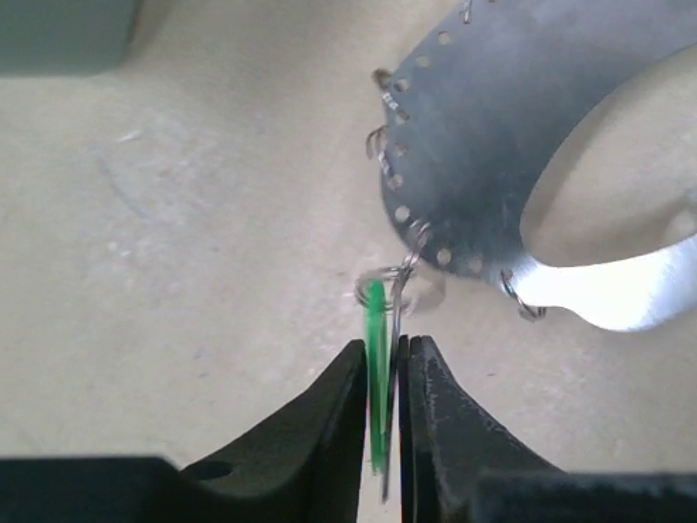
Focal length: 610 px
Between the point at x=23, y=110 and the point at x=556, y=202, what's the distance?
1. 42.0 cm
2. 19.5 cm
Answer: 2
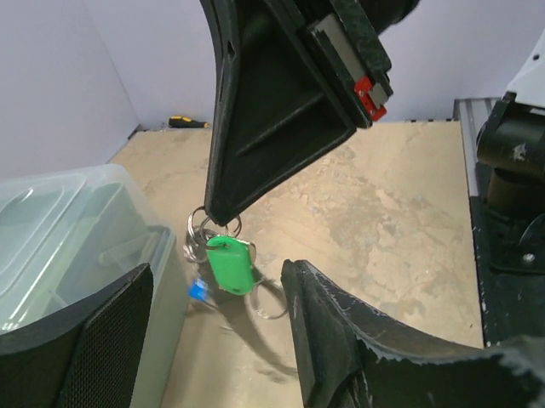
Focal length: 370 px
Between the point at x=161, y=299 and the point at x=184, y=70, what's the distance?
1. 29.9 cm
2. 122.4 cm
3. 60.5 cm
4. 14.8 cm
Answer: 3
